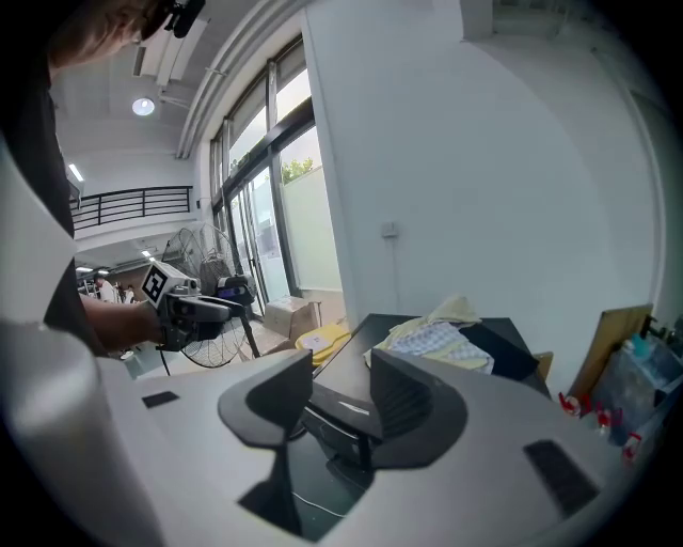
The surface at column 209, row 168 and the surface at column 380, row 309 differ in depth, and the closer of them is the surface at column 380, row 309.
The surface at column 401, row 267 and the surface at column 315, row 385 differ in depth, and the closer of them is the surface at column 315, row 385.
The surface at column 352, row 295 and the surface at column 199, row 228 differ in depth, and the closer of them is the surface at column 352, row 295.
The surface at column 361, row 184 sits 90.1 cm from the camera.
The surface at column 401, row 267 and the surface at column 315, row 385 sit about 72.7 cm from each other.
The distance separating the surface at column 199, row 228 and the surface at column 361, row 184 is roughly 417.2 cm.
